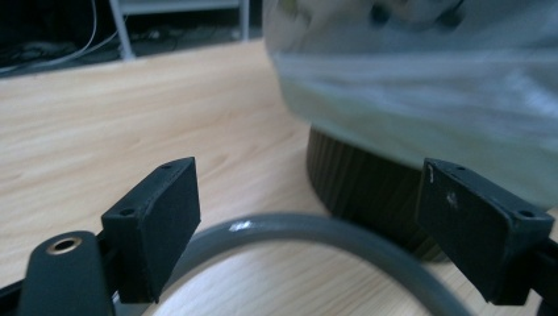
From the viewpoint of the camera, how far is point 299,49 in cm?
16.4

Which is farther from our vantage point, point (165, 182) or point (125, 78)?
point (125, 78)

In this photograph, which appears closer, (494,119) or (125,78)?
(494,119)

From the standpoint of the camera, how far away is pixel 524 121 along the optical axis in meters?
0.096

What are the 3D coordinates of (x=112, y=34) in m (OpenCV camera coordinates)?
(-0.953, -0.708, 1.620)

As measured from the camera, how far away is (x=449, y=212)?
81mm

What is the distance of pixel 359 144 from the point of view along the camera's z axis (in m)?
0.151

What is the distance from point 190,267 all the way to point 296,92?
14.2cm

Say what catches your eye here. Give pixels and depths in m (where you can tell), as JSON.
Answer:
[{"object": "ring", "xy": [309, 231]}, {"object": "bin", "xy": [367, 191], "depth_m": 0.196}]

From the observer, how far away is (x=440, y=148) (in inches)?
4.73

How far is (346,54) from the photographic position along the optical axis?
0.457 feet

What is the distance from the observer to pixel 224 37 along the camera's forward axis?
6.305 ft

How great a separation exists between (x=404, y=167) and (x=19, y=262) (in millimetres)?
260

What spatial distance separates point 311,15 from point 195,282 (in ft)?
0.602

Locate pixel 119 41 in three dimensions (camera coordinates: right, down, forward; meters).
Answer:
(-0.930, -0.681, 1.647)

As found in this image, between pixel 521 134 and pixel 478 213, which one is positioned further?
pixel 521 134

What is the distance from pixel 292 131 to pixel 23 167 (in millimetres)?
259

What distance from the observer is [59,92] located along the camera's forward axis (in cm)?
33.4
